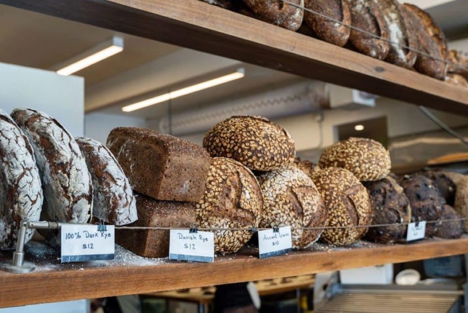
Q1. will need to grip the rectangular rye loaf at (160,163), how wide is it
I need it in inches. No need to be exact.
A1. 5 in

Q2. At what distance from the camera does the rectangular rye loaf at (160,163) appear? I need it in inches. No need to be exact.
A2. 62 in

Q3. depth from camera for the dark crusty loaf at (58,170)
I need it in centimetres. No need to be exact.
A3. 140 cm

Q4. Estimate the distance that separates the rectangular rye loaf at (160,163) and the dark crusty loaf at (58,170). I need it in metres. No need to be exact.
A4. 0.24 m

